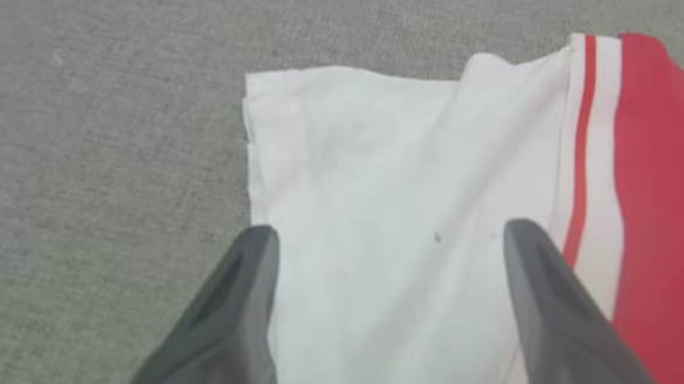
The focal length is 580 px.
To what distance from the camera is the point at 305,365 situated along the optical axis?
0.148 m

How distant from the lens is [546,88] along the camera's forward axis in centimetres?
18.6

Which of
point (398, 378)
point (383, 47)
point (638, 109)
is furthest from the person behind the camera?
point (383, 47)

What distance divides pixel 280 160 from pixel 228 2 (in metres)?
0.081

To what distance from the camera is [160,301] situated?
157 mm

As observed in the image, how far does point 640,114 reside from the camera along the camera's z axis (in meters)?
0.181

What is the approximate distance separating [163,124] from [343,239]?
0.229 feet

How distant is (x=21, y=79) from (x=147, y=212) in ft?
0.223

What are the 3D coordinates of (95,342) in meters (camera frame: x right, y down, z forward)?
(-0.061, 0.037, 0.151)

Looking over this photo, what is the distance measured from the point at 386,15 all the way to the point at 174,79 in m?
0.084

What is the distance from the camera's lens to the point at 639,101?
183mm

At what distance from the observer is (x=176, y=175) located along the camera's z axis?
17.9cm

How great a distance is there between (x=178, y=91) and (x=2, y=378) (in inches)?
3.83

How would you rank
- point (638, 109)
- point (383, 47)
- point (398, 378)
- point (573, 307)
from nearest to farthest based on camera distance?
point (573, 307)
point (398, 378)
point (638, 109)
point (383, 47)

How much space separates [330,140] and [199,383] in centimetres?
11.8

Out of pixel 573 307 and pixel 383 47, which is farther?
pixel 383 47

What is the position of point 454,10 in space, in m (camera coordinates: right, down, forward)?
(0.046, -0.075, 0.235)

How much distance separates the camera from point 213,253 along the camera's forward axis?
0.542ft

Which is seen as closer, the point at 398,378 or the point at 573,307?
the point at 573,307

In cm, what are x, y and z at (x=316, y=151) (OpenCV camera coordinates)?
(-0.8, -1.3, 18.3)

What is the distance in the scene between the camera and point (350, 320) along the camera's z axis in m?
0.152

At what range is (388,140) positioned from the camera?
7.29 inches

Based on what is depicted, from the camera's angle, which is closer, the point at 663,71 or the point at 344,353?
the point at 344,353
